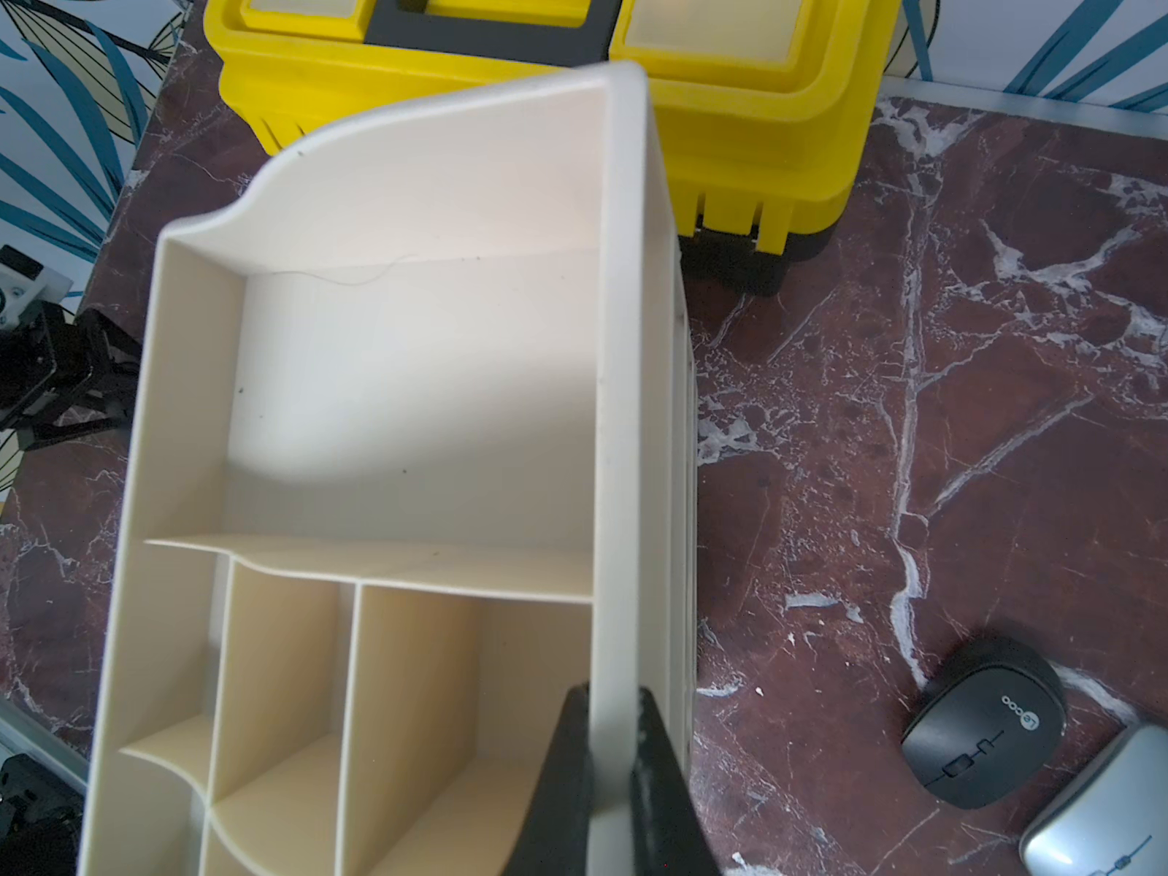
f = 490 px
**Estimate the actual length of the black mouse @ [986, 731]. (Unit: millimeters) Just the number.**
101

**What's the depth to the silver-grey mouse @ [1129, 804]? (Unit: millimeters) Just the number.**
274

